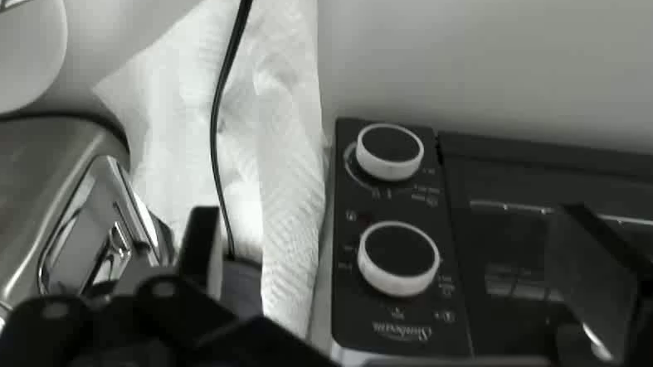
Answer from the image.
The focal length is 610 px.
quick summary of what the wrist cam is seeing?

A dark Sunbeam appliance with two round knobs appears upside down on the right, with white crinkled material and a black cord in the middle, a shiny appliance on the left, and dark gripper parts along the bottom.

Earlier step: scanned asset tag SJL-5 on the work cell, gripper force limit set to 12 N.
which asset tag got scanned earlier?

Asset tag SJL-5

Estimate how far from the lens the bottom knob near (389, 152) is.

38.7 cm

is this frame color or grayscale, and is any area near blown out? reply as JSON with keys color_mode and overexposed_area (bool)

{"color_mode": "grayscale", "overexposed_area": true}

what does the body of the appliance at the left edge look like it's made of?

It looks like shiny metal, possibly stainless steel.

